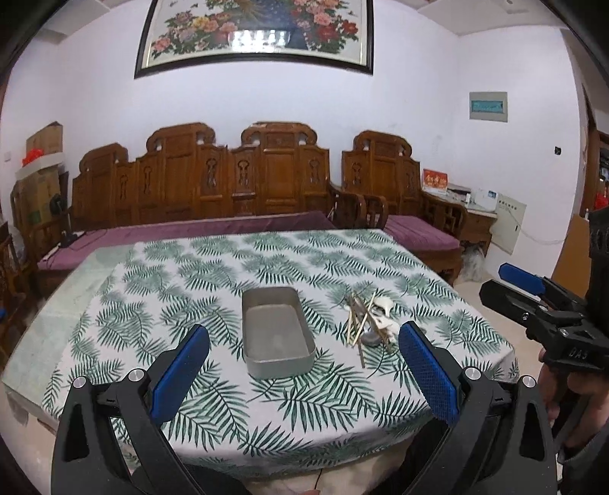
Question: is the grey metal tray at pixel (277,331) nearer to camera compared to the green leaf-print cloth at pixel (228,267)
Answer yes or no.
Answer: Yes.

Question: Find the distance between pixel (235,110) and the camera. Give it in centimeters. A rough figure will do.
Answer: About 132 cm.

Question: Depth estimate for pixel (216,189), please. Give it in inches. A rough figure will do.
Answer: About 57 in.

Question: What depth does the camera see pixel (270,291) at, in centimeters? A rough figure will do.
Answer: About 53 cm.

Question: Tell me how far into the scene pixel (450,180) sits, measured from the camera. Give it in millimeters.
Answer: About 1835 mm.

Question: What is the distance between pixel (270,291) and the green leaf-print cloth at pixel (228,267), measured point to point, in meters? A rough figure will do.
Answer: About 0.23 m.

